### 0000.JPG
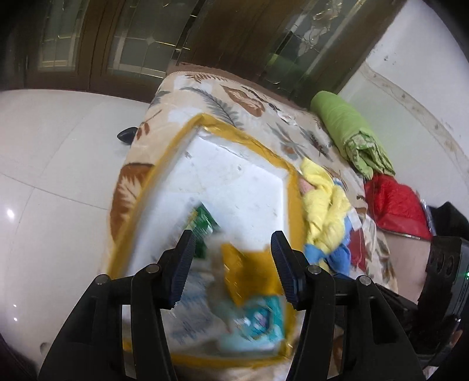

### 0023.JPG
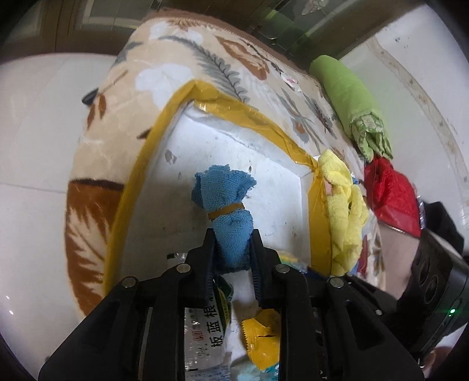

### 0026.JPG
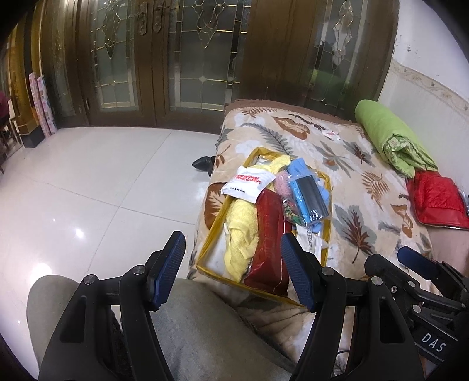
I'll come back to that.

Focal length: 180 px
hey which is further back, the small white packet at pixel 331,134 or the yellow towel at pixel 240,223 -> the small white packet
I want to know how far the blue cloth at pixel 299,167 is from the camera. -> ~34.3 centimetres
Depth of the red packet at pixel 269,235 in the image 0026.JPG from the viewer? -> ~23.1 centimetres
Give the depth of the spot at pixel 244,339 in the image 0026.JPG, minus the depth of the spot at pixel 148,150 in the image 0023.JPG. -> 6.5 centimetres
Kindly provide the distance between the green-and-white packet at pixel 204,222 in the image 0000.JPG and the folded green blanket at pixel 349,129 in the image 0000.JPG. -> ~60.8 centimetres
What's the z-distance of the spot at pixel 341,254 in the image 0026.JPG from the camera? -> ~29.2 centimetres
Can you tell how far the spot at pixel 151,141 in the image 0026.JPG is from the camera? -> ~117.1 centimetres
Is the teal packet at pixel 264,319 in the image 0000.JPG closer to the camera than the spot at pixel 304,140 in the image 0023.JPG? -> yep
